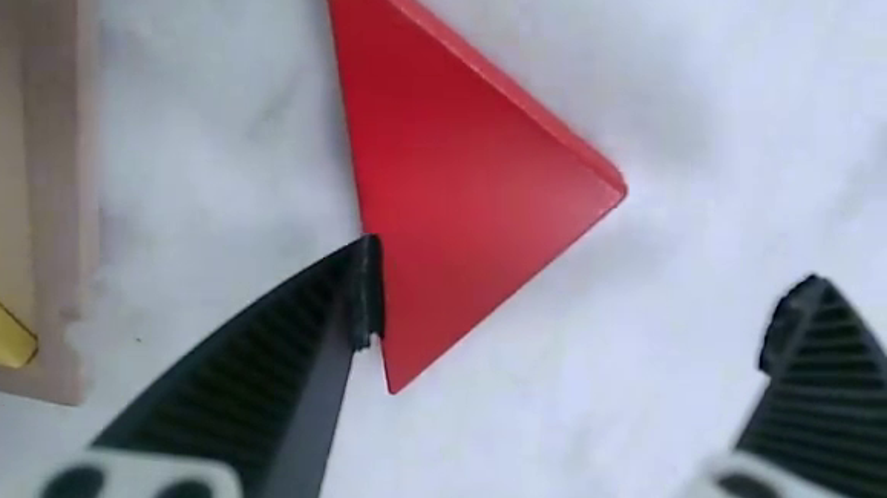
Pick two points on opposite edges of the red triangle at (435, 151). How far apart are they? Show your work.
Real span ~ 3.8 cm
Edge pixels: (354, 165), (569, 130)
Apparent span = sqrt((569 - 354)**2 + (165 - 130)**2) = 218 px
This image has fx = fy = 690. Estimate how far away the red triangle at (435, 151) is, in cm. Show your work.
Distance = focal length * real span / apparent span = 690 * 3.8 / 218 = 12.0 cm
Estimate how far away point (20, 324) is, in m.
0.152
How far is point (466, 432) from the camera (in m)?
0.161
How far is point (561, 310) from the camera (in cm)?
14.3
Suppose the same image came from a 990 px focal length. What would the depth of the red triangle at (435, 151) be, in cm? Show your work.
Distance = focal length * real span / apparent span = 990 * 3.8 / 218 = 17.3 cm
